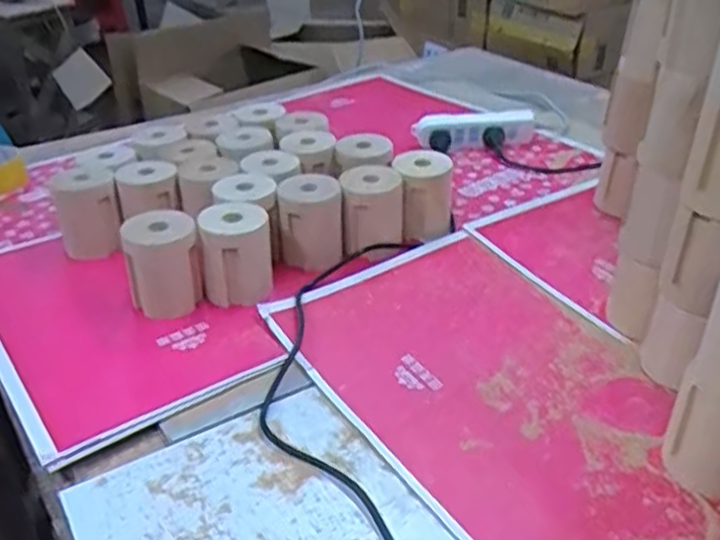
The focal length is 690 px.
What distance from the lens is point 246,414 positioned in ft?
2.214

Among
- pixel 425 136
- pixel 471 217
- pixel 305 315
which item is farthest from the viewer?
pixel 425 136

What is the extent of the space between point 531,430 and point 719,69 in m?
0.350

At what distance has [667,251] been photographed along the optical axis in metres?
0.650

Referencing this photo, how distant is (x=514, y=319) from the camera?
0.787 metres

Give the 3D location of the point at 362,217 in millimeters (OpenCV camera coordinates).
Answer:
(3, -65, 846)

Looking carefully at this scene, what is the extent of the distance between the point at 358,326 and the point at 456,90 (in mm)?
815

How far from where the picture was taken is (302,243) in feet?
2.777

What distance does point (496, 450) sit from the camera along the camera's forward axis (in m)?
0.633

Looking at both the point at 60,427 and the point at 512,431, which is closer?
the point at 512,431

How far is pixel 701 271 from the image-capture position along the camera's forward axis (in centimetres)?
62.5

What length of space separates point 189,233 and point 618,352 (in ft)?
1.586

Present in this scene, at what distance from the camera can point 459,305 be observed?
0.800 metres

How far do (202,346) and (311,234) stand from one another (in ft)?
0.626

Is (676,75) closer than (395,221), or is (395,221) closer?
(676,75)

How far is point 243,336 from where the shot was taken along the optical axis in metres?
0.762

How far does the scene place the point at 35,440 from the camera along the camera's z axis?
2.688ft

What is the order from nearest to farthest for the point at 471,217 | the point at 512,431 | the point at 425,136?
the point at 512,431, the point at 471,217, the point at 425,136

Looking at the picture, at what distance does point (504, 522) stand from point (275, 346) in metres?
0.299

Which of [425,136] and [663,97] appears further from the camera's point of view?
[425,136]

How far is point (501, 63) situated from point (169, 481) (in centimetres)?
125.0

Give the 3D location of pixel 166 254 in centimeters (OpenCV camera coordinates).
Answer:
(-21.1, -1.7, 75.5)

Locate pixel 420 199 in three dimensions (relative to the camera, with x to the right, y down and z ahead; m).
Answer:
(0.078, -0.091, 0.893)
